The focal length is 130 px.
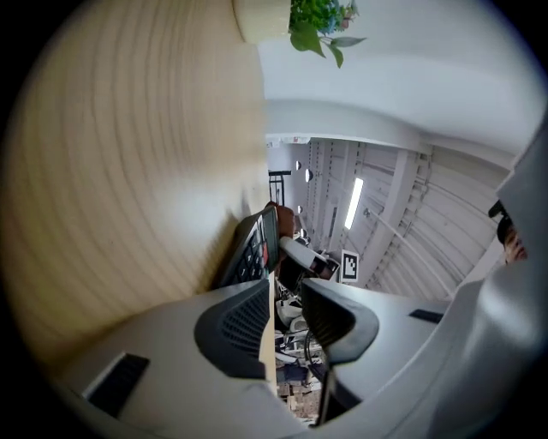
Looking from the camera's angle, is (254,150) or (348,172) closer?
(254,150)

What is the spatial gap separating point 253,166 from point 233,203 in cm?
16.3

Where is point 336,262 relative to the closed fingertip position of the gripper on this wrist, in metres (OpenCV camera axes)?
(0.093, 0.039, 0.119)

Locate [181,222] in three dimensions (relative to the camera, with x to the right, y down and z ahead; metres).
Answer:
(-0.062, 0.005, 0.066)

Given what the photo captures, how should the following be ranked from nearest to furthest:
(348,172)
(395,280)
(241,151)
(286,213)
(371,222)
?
(241,151)
(286,213)
(395,280)
(371,222)
(348,172)

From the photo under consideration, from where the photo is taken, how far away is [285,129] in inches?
40.00

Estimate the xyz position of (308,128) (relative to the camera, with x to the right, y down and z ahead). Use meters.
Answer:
(0.224, -0.781, 1.016)

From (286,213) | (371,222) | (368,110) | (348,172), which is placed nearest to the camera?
(286,213)

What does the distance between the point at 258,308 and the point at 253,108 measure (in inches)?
15.82

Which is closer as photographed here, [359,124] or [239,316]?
[239,316]

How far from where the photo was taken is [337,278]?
0.223m

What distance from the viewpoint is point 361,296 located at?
64 millimetres

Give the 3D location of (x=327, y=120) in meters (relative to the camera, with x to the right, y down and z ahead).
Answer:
(0.393, -0.850, 0.968)

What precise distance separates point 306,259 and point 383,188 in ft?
10.145

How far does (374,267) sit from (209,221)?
353.6 centimetres

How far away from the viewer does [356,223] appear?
333.9 centimetres

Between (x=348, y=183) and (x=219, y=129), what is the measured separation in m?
4.067

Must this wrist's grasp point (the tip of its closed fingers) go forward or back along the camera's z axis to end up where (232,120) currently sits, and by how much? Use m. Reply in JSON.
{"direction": "forward", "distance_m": 0.034}

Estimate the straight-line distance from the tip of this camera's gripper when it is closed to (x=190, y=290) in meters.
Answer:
0.082

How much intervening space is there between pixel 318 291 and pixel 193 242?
0.094m

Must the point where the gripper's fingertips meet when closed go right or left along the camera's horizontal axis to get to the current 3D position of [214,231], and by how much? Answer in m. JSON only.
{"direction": "left", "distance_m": 0.071}

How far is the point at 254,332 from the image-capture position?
0.084m

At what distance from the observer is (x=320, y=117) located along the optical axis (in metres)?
0.950

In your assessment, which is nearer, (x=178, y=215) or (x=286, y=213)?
(x=178, y=215)

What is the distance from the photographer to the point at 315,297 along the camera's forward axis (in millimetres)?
83

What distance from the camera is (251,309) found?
7.9cm

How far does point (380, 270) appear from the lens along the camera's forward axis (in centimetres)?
242.5
